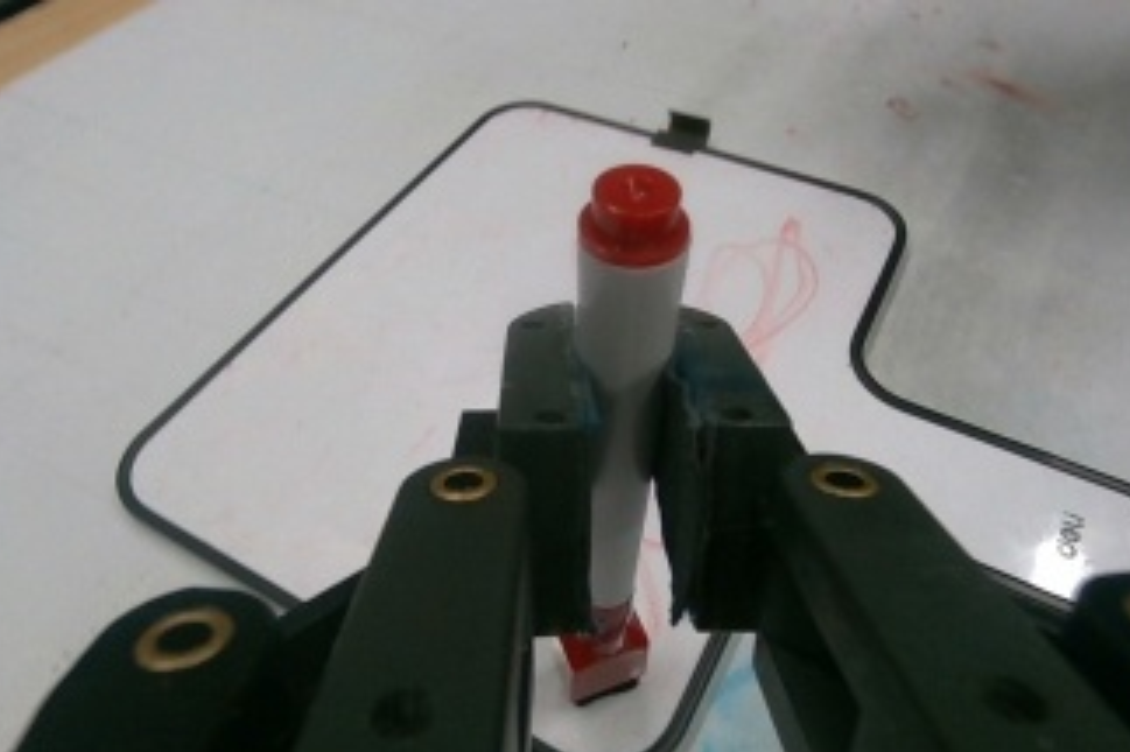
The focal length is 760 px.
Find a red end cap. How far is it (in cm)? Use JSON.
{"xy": [631, 218], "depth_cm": 8.3}
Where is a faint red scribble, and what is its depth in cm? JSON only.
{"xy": [771, 264], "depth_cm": 23.7}
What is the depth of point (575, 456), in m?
0.084
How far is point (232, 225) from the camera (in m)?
0.263
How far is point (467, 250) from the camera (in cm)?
24.7
